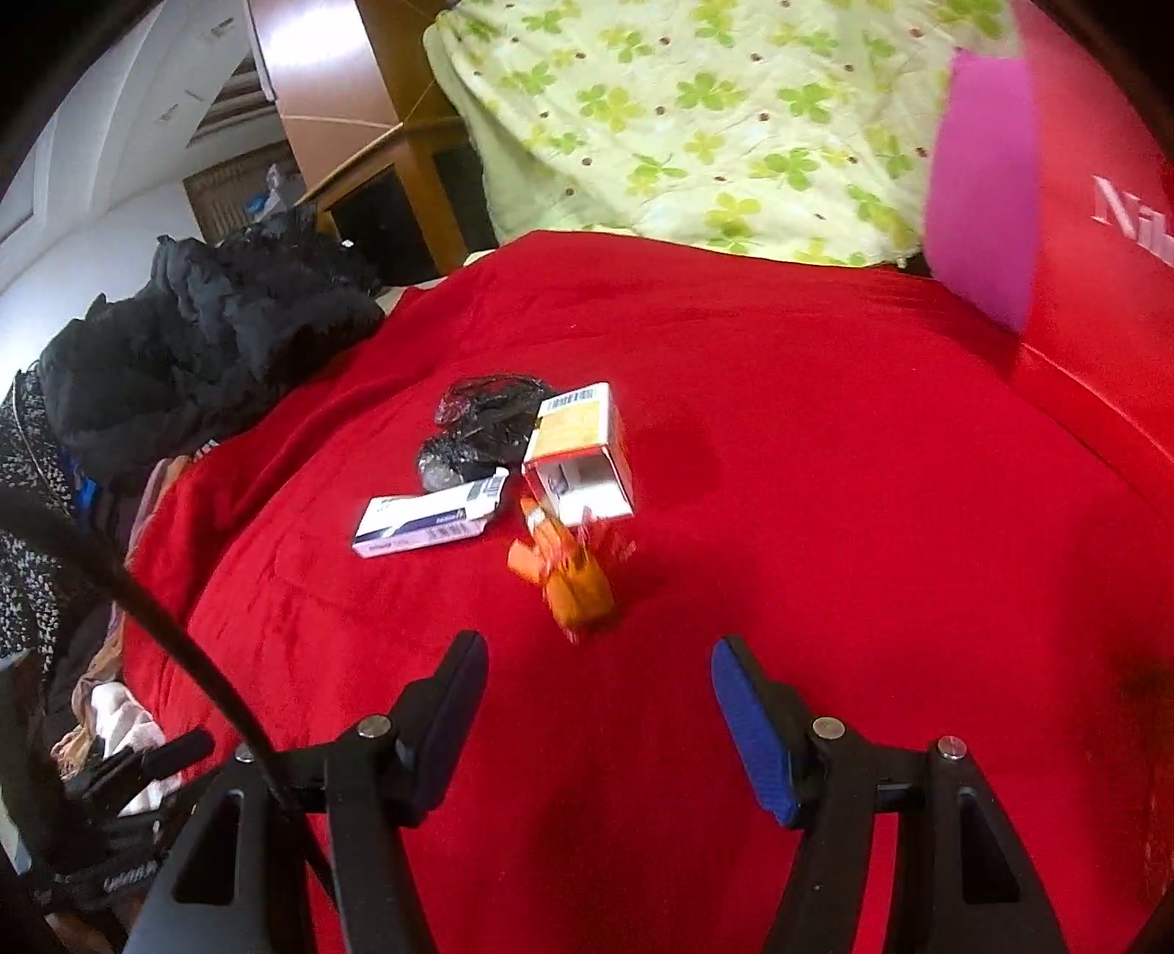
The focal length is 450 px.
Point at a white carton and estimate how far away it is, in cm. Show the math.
Pixel: (393, 525)
Edge pixels: (426, 494), (438, 543)
Span in the image = √((438 - 426)² + (543 - 494)²) = 50 px
Actual span ≈ 3.3 cm
Distance from the camera = focal length · actual span / span in the image = 450 · 3.3 / 50 = 29.7 cm
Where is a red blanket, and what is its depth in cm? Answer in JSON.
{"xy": [850, 494], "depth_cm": 21.7}
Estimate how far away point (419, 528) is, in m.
0.276
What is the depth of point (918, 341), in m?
0.295
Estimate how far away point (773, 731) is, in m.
0.077
